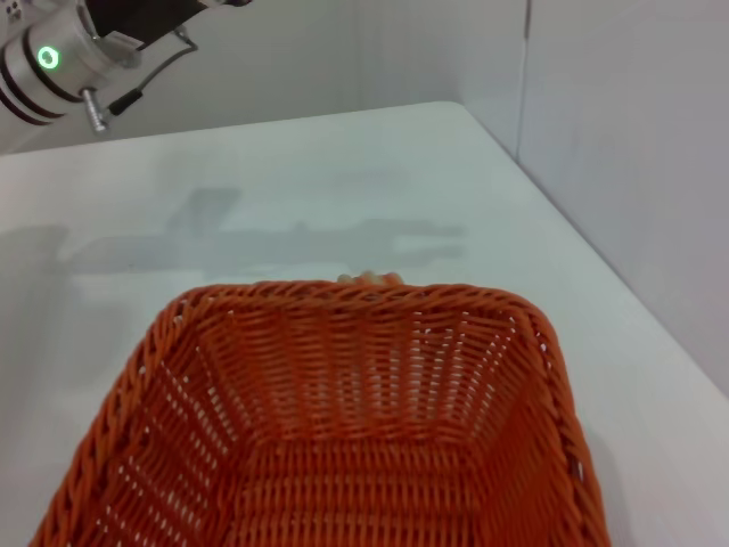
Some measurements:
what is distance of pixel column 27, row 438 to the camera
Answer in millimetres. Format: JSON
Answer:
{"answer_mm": 412}
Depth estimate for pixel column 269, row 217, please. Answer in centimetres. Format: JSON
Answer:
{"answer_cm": 61.0}
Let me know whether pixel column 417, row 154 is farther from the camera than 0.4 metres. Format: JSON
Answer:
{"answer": true}
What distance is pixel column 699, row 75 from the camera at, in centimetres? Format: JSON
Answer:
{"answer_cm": 38.9}
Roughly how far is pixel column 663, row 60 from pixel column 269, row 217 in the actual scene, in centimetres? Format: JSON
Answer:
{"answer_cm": 33.7}
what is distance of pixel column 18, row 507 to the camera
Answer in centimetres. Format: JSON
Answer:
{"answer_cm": 37.1}
